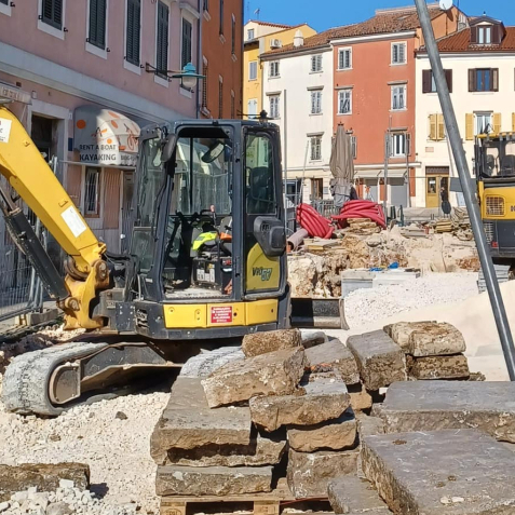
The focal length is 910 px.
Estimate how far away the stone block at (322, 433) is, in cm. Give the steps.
Opposite edges: (288, 446), (357, 426)
Physical size ≈ 37.4 cm
Apparent size = √((357 - 288)² + (446 - 426)²) = 72 px
Distance from the camera = focal length × physical size / apparent size = 910 × 37.4 / 72 = 472.7 cm
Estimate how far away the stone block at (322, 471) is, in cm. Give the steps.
Opposite edges: (286, 472), (358, 471)
Physical size ≈ 37.1 cm
Apparent size = √((358 - 286)² + (472 - 471)²) = 72 px
Distance from the camera = focal length × physical size / apparent size = 910 × 37.1 / 72 = 468.9 cm
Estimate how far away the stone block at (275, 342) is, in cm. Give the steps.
Opposite edges: (241, 347), (301, 334)
Physical size ≈ 38.8 cm
Apparent size = √((301 - 241)² + (347 - 334)²) = 61 px
Distance from the camera = focal length × physical size / apparent size = 910 × 38.8 / 61 = 578.8 cm
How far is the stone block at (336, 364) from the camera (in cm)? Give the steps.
Opposite edges: (306, 362), (356, 362)
Physical size ≈ 30.9 cm
Apparent size = 356 - 306 = 50 px
Distance from the camera = focal length × physical size / apparent size = 910 × 30.9 / 50 = 562.4 cm
